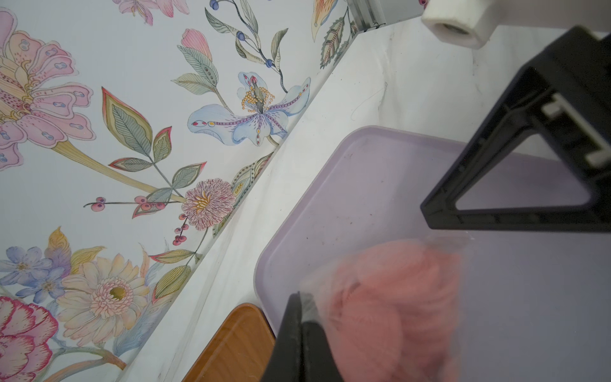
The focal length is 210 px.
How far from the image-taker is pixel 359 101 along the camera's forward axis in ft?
1.014

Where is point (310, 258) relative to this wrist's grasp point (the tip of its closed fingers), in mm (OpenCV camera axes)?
(8, 20, 127)

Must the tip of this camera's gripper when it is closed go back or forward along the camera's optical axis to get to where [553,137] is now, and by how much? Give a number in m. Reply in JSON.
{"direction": "back", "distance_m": 0.018}

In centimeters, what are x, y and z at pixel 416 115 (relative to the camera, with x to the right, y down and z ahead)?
(12.5, -7.3, 23.6)

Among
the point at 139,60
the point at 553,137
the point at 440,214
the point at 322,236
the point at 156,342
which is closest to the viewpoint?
the point at 553,137

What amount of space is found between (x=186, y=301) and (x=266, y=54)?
0.392m

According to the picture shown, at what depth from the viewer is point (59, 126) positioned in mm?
249

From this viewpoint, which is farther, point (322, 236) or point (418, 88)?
point (418, 88)

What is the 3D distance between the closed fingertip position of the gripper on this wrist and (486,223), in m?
0.097

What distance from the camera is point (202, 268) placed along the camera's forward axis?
0.341 metres

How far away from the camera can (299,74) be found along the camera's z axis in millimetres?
413

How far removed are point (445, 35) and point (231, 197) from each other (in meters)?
0.360

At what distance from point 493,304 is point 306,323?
0.415 ft

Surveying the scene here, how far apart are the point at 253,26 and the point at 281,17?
58mm

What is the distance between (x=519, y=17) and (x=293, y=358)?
0.164 m

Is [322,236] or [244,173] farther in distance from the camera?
[244,173]

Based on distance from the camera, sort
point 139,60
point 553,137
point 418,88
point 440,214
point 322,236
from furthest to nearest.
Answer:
point 139,60 > point 418,88 > point 322,236 > point 440,214 > point 553,137

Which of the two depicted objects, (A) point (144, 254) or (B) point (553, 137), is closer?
(B) point (553, 137)

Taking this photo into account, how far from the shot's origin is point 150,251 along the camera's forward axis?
1.108ft

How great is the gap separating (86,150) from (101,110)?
5.1 centimetres

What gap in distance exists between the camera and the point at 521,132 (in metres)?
0.087

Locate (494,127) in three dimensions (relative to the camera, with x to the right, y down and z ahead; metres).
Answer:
(0.083, -0.024, 0.093)

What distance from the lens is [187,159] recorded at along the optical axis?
33.7cm

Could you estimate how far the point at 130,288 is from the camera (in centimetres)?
33.5

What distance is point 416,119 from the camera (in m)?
0.234

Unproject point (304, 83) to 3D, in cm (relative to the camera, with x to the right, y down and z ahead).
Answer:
(0.3, -18.9, 42.3)

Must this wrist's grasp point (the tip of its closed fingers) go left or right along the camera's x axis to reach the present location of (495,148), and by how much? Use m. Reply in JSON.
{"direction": "right", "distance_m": 0.085}
